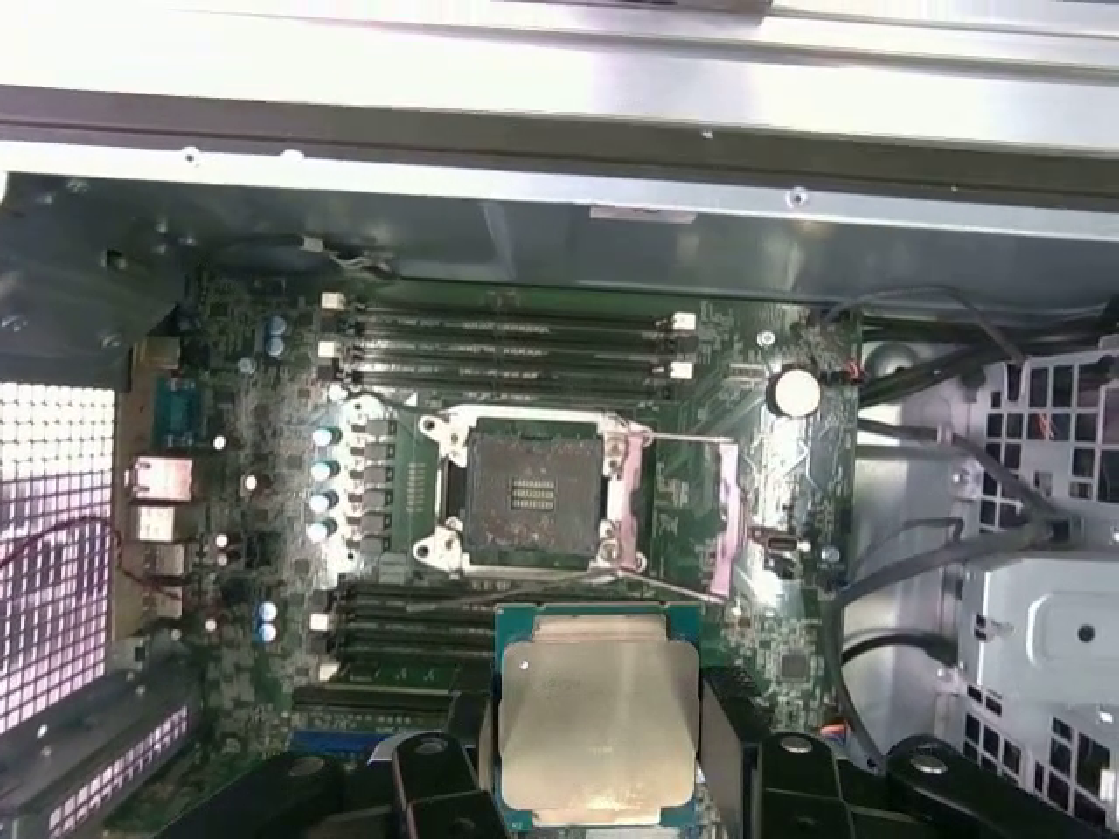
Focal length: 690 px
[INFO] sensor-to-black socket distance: 12.0 inches
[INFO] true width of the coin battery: 1.0 inches
